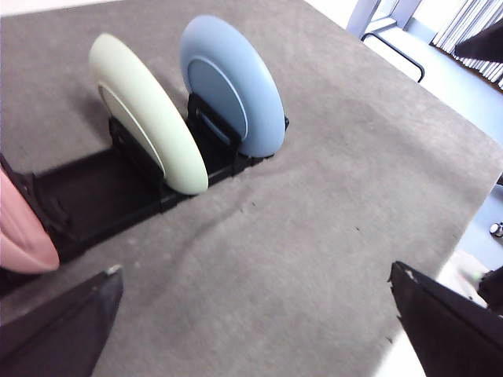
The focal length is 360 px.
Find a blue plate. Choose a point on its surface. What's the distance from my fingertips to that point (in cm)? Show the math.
Where the fingertips would meet: pixel (260, 274), depth ~ 12.3 cm
Blue plate: pixel (224, 70), depth ~ 40.1 cm
Forward = object depth - fingertip depth = 40.1 - 12.3 = 27.8 cm
Right of the fingertips ~ -3.8 cm
Down from the fingertips ~ -16.3 cm
Distance = sqrt(forward**2 + right**2 + down**2) = sqrt(27.8**2 + (-3.8)**2 + (-16.3)**2) = 32.4 cm
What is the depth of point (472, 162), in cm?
74.3
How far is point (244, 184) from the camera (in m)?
0.530
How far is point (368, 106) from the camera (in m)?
0.761
